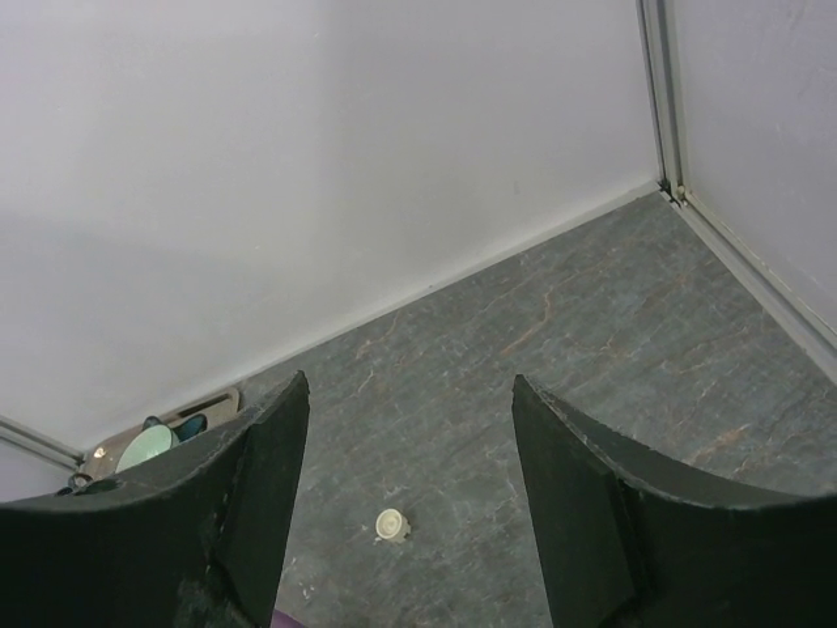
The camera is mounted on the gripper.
In reality, the white cap near (390,526) is 3.8 centimetres wide.
Looking through the camera, the white cap near (390,526) is about 57.1 centimetres away.
